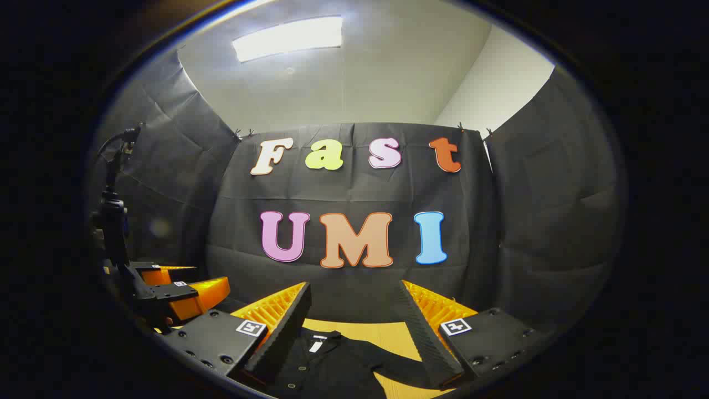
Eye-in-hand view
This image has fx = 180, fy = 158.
(1) What distance separates point (307, 203) from the camera? A rough figure will do.
Solution: 96cm.
(2) depth from camera for the table located at (382, 332)
A rough figure will do.
Solution: 66cm.
(3) How far apart, point to point, are point (424, 201) and the table located at (382, 332)? A rough figure will do.
Solution: 77cm.
(4) Is point (490, 149) in excess of 200cm from the lens? Reply YES or NO.
Solution: NO.
(5) What's the range from the camera to point (292, 277)? A rough figure will do.
Solution: 86cm.
(6) Estimate how far point (292, 277) lies from point (405, 227) in the physical scene. A rough figure will do.
Solution: 65cm.
(7) How much distance separates the camera from point (405, 227)? A rough figure will do.
Solution: 88cm.
(8) depth of point (424, 201) relative to point (367, 316), how much more
A rough figure will do.
Solution: 13cm.
